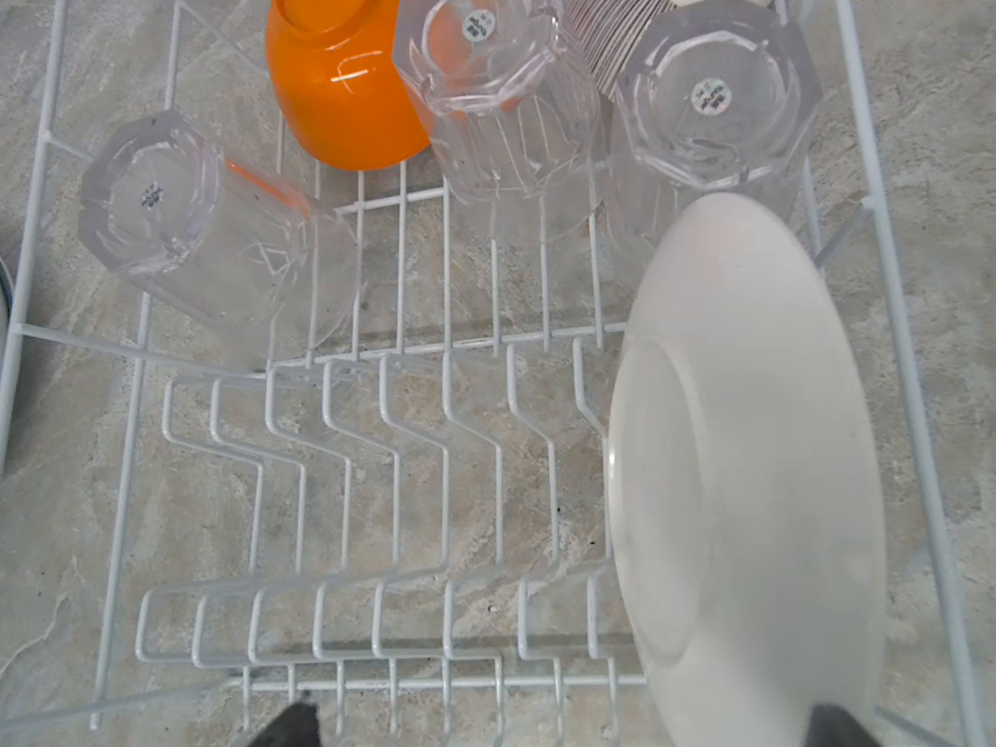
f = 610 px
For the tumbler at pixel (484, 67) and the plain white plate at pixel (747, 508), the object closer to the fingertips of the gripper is the plain white plate.
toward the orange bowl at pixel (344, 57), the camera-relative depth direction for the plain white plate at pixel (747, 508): farther
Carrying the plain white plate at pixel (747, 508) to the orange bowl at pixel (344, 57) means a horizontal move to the left in the frame.
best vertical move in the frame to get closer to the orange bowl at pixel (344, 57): up
